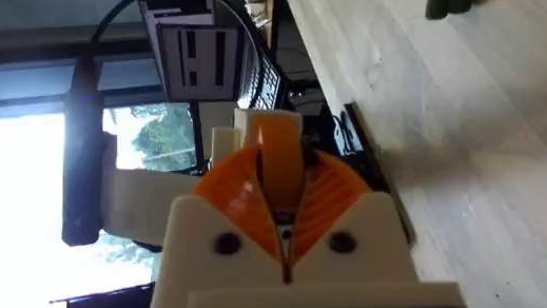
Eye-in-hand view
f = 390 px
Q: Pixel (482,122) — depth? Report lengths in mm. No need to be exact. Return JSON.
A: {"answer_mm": 270}
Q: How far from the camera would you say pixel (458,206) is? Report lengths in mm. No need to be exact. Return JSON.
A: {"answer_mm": 309}
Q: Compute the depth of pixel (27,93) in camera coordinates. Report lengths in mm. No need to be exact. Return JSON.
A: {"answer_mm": 3332}
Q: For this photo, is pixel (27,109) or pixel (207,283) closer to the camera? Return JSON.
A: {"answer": "pixel (207,283)"}
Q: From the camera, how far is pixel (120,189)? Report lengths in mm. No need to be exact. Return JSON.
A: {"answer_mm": 328}
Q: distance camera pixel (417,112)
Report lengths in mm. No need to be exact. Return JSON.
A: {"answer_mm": 352}
